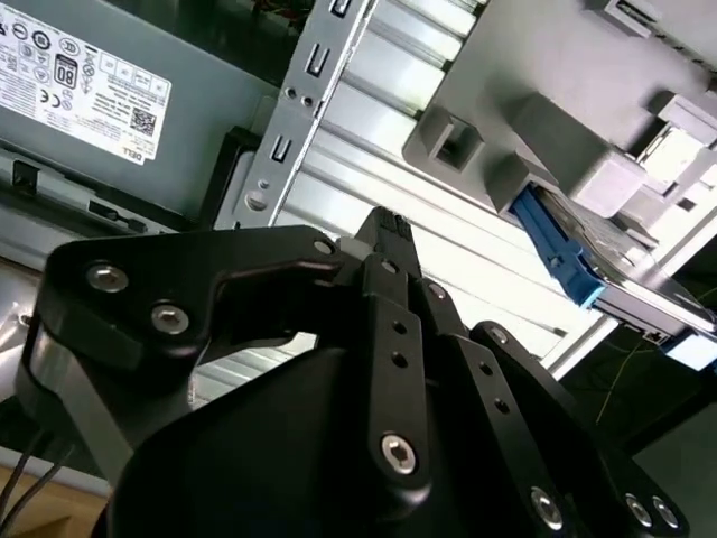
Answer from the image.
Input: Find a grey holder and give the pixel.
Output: (527,112)
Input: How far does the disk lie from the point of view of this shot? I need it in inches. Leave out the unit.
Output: 9.7
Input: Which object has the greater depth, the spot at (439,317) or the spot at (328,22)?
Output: spot at (328,22)
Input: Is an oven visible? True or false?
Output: False
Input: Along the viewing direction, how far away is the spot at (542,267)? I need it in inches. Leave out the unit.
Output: 15.9
